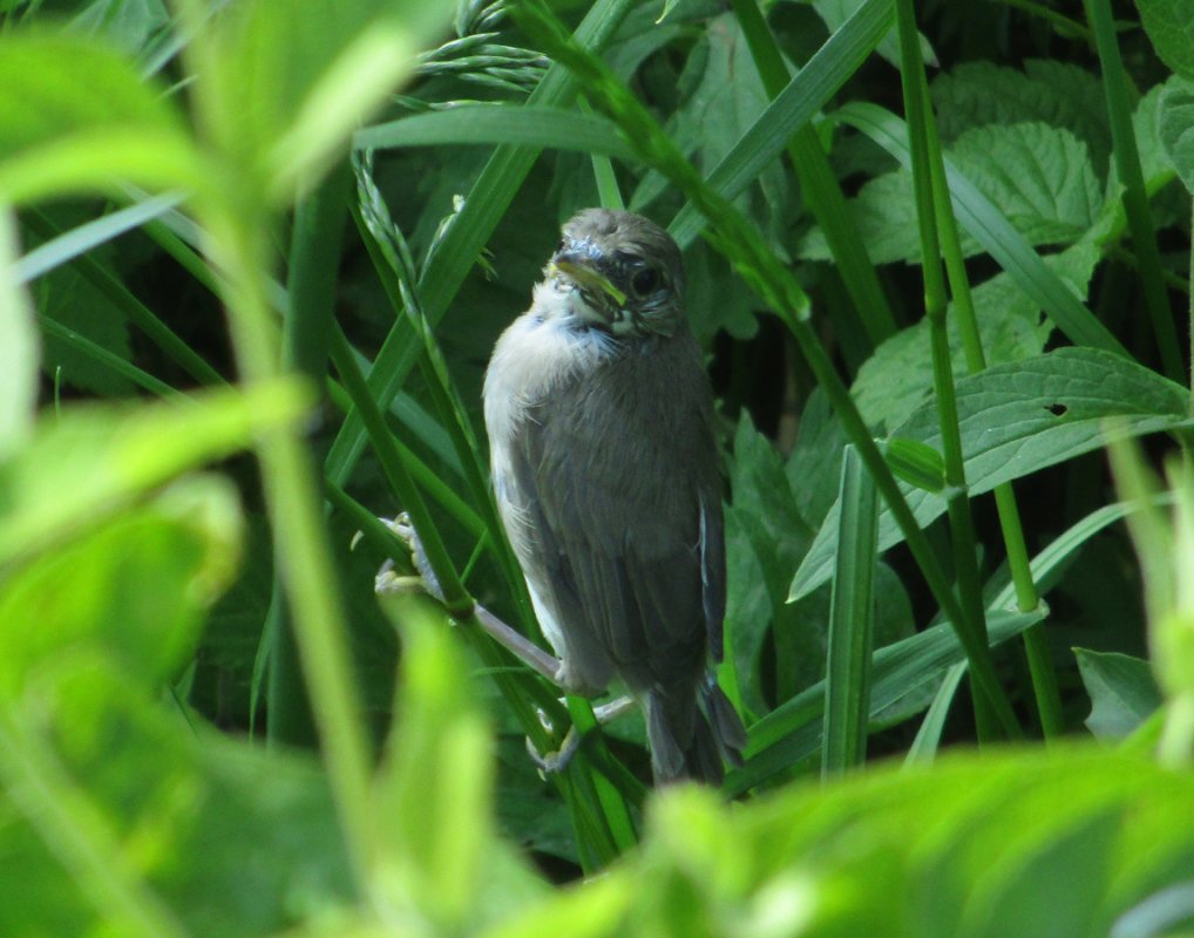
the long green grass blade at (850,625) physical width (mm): 8
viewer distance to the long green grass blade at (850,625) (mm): 453
